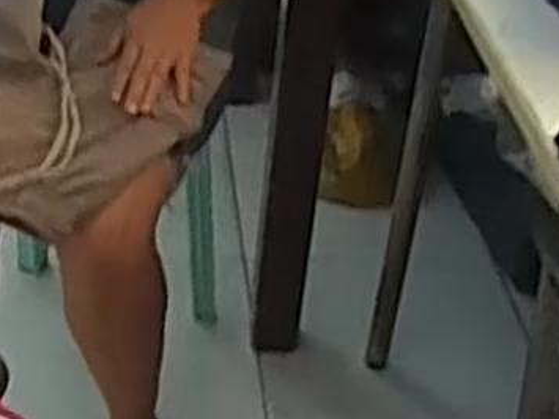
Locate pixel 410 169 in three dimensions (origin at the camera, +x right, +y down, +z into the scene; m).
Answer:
(0.156, -0.049, 1.415)

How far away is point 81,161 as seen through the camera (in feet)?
3.353

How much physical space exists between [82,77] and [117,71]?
3.5 centimetres

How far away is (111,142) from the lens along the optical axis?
104.5cm

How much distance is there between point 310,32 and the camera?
4.325ft

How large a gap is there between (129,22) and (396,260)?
20.99 inches

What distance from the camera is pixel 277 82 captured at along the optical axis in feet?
4.529

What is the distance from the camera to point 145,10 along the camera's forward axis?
3.725ft

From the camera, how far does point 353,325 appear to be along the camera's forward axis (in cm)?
161.6

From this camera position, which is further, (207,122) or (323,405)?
(323,405)

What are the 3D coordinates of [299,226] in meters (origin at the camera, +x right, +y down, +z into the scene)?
(0.025, 0.021, 1.477)

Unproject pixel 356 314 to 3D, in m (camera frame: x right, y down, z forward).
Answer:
(0.106, 0.148, 1.614)

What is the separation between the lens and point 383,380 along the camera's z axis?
1632mm

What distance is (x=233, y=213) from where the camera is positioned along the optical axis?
5.984 ft

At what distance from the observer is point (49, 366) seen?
1673 millimetres

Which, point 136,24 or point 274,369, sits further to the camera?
point 274,369

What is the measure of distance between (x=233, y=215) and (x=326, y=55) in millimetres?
530

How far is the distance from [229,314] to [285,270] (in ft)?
0.687

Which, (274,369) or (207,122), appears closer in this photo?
(207,122)

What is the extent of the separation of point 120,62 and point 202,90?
3.39 inches

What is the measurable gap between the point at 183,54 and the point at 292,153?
32.7 centimetres
